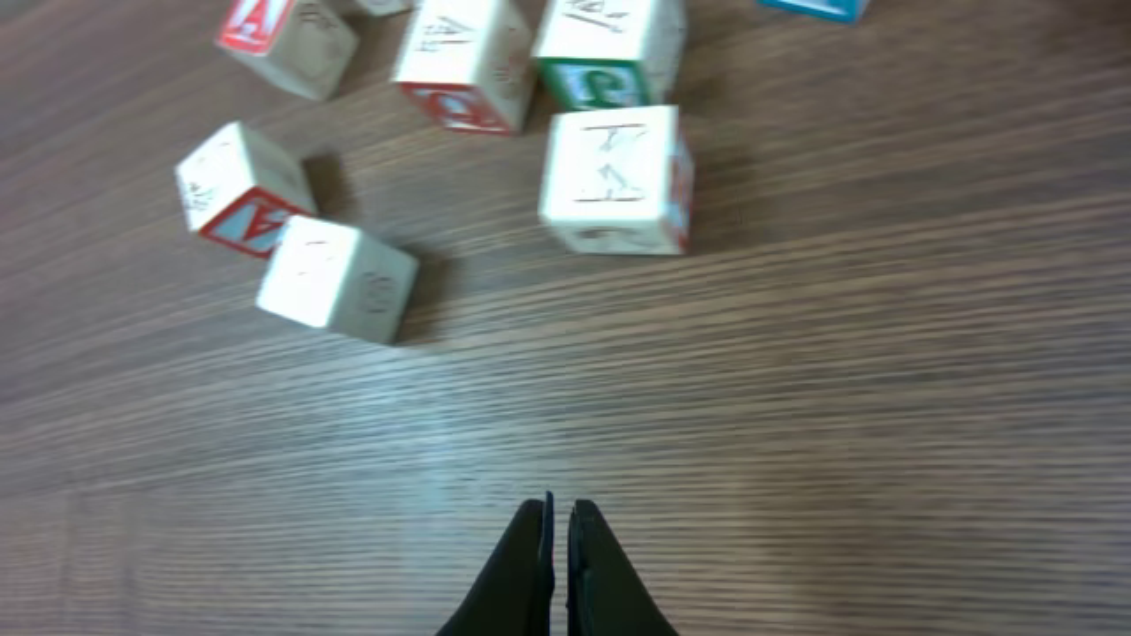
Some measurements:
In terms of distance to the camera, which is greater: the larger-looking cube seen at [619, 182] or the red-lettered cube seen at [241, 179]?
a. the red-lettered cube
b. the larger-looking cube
a.
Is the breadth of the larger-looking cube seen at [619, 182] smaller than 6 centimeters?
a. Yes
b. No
a.
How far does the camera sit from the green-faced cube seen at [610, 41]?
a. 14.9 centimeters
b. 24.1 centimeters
a.
